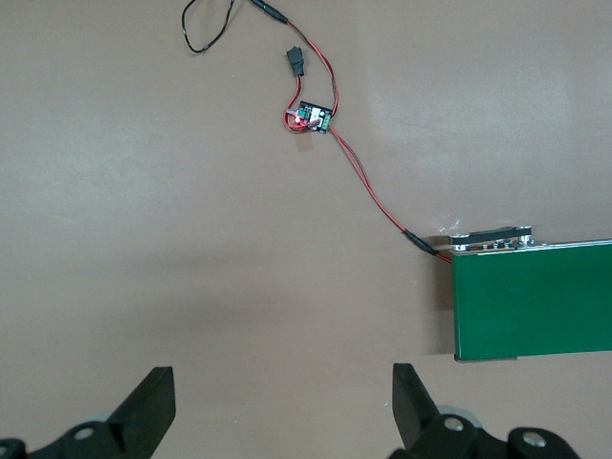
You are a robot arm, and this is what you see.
point (330, 416) depth: 61 cm
point (285, 197) observed depth: 57 cm
point (397, 259) z-depth: 57 cm
depth of point (283, 391): 61 cm
front-most of point (395, 386), point (258, 316): Point (395, 386)
d(point (285, 197), point (283, 391)): 32 cm
point (110, 402) depth from viewpoint: 62 cm
